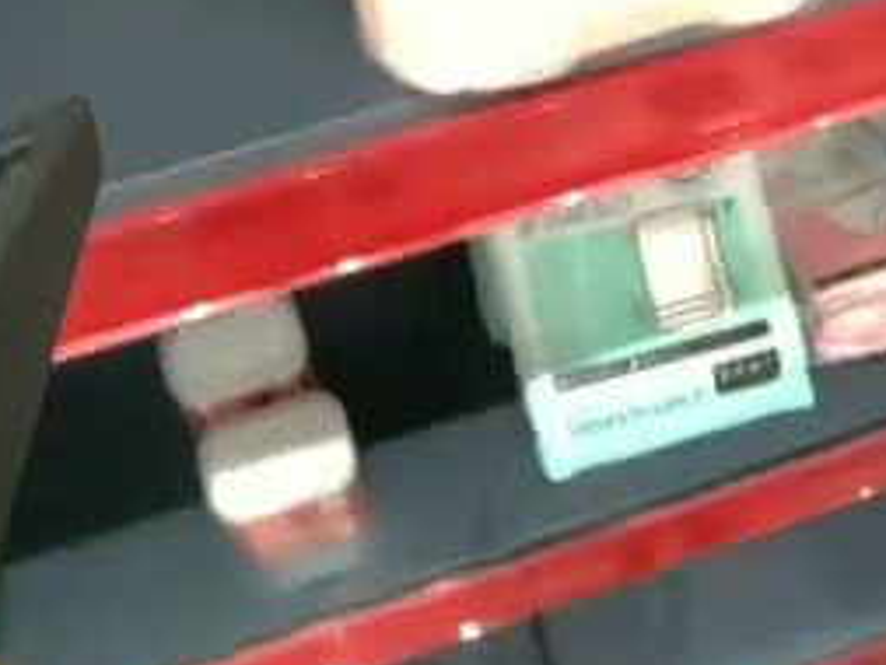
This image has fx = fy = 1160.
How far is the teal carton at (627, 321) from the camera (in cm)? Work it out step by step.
Real size ~ 17.1 cm
Opposite edges: (513, 355), (782, 276)
Size in pixels = sqrt((782 - 513)**2 + (355 - 276)**2) = 280 px
Depth = focal length * real size / size in pixels = 1160 * 17.1 / 280 = 70.8 cm
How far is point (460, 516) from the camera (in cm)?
67.4
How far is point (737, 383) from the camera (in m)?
0.688
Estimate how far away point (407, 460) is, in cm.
69.9
